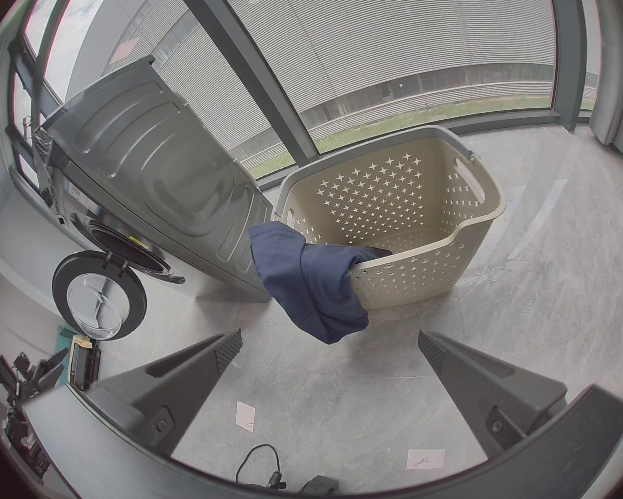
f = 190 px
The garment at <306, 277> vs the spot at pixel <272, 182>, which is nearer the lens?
garment at <306, 277>

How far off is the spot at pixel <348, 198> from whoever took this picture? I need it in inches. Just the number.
18.7

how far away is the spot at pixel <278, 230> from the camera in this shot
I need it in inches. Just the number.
12.4

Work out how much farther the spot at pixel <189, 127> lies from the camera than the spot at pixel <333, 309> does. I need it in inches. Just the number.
6.3

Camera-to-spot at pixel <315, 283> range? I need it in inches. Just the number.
9.9

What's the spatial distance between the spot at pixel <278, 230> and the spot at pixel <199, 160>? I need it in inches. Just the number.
15.3

